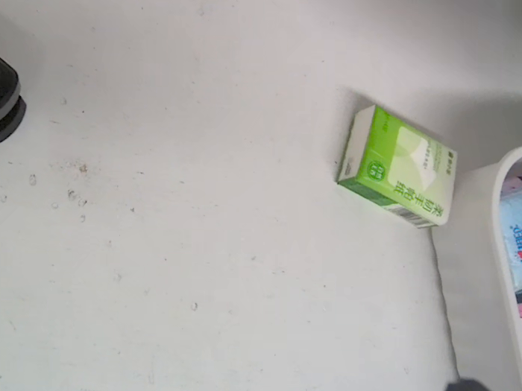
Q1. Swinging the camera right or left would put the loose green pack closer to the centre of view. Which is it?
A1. right

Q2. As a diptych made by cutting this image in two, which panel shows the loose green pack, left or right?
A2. right

